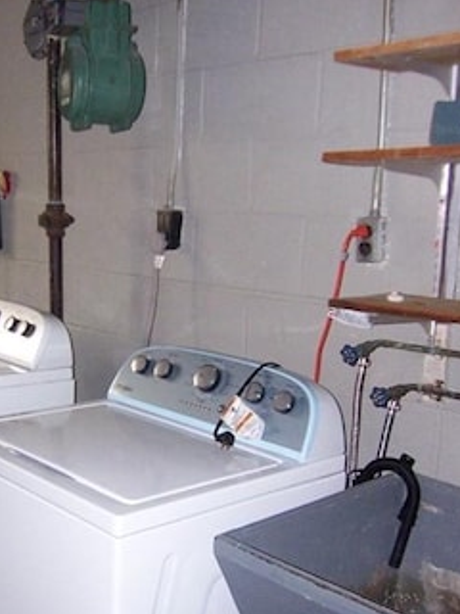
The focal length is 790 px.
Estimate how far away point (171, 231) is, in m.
2.34
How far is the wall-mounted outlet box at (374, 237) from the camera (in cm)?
182.7
